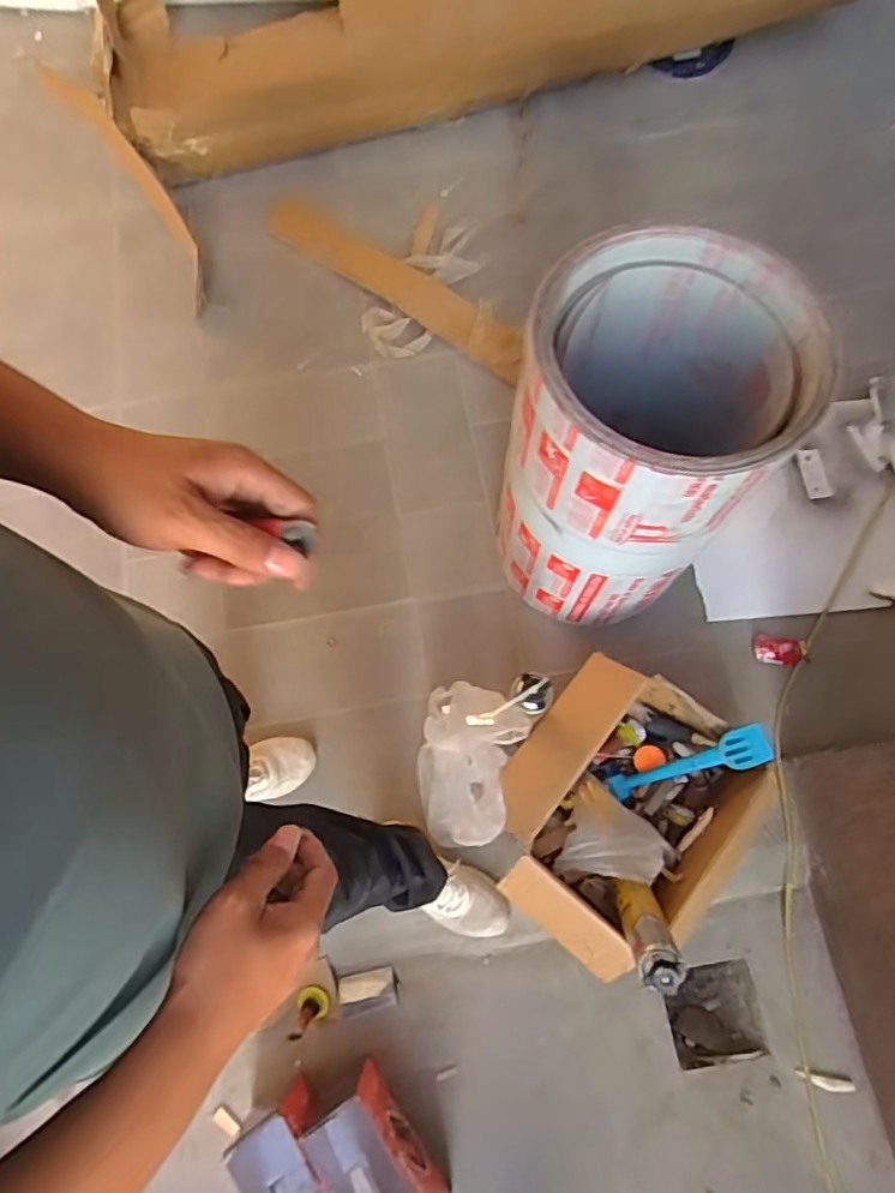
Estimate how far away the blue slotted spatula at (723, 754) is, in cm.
120.0
